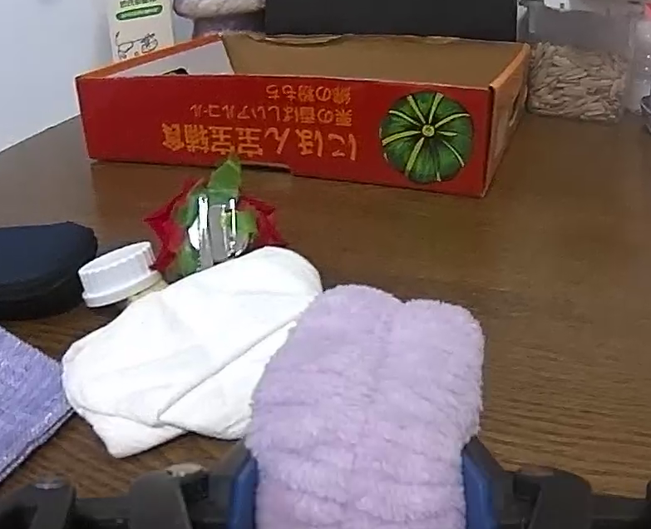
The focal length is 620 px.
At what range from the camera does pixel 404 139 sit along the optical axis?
37.8cm

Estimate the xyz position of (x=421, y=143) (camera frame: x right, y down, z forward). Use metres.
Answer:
(0.059, -0.075, 0.376)

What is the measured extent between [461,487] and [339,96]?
31.0 centimetres

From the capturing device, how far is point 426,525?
0.102 metres

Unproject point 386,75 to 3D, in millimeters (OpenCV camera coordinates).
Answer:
(58, -187, 591)

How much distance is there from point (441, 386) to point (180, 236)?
177 mm

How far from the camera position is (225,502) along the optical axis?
0.096 metres

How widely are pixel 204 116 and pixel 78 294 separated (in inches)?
7.55

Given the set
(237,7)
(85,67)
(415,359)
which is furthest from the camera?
(85,67)

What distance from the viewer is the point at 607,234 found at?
33.3 cm

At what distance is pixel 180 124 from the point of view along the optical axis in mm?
439

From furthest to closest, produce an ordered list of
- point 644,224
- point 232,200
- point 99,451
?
point 644,224 → point 232,200 → point 99,451

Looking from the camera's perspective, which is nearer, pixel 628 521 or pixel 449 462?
pixel 628 521

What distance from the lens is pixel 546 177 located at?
0.415 metres

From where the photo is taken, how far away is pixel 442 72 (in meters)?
0.568

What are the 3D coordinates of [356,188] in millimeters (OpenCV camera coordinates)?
(20, -49, 399)

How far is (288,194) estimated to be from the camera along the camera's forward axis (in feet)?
1.298

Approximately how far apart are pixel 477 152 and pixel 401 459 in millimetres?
286

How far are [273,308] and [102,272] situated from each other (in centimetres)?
8.7

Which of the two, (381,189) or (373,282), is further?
(381,189)

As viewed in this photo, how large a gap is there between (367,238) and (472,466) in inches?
9.24

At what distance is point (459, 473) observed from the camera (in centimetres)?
11.0
